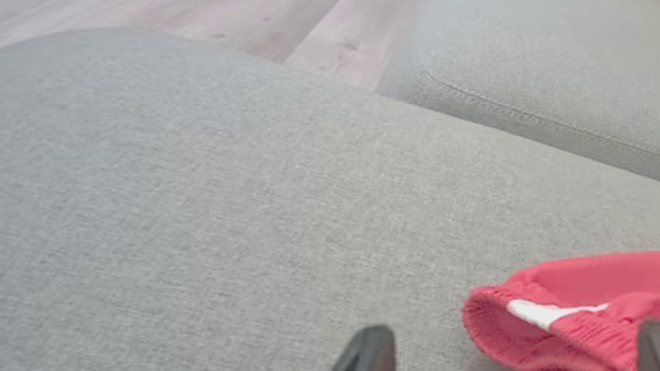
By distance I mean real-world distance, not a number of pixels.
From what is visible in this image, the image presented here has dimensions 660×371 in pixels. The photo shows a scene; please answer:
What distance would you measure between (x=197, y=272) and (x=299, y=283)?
3.8 centimetres

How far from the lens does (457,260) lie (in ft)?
0.944

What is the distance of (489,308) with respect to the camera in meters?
0.219

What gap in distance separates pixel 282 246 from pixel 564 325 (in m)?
0.135

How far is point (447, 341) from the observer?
0.241 metres

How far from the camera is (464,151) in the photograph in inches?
15.91

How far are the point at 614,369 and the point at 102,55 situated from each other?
37.8 cm

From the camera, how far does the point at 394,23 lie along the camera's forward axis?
1866 millimetres

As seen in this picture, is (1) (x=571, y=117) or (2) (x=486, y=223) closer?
(2) (x=486, y=223)

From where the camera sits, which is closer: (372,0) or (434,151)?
(434,151)

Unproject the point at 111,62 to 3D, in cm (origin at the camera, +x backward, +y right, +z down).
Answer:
(-44.0, -12.8, -7.2)

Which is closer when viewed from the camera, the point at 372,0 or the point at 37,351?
the point at 37,351

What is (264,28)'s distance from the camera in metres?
1.602

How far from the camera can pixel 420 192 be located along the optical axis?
0.340 metres

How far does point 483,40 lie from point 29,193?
0.512m

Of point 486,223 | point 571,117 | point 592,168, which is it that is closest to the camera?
point 486,223

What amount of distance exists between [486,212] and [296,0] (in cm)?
158.6

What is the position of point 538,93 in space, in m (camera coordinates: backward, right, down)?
(-0.619, 0.209, -0.098)

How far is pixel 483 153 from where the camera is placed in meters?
0.406

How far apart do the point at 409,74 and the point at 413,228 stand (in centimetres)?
38.1

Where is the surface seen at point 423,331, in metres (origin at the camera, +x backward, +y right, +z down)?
(-0.244, 0.036, 0.058)

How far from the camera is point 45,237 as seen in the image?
27.5 centimetres

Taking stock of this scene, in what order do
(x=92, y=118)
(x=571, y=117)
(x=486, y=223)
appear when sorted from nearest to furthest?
(x=486, y=223) < (x=92, y=118) < (x=571, y=117)
